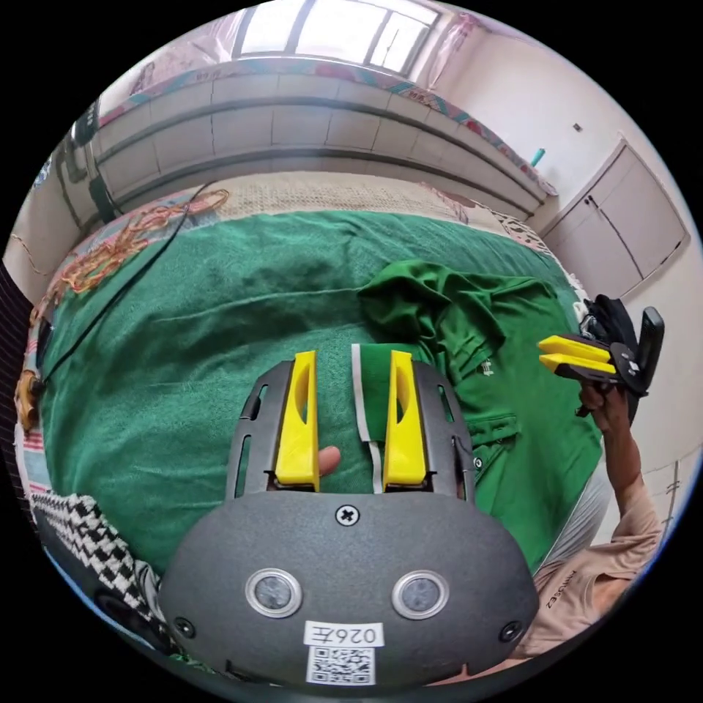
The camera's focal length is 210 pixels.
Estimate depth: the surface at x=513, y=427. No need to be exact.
26 cm
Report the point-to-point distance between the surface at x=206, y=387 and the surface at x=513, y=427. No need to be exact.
43 cm
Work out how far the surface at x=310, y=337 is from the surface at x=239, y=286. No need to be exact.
11 cm
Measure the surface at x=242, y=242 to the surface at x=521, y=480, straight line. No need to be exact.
57 cm
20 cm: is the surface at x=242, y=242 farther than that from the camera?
yep
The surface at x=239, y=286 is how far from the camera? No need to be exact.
23 cm
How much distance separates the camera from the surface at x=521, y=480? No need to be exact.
24 cm
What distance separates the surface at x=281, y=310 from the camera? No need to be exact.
24 cm
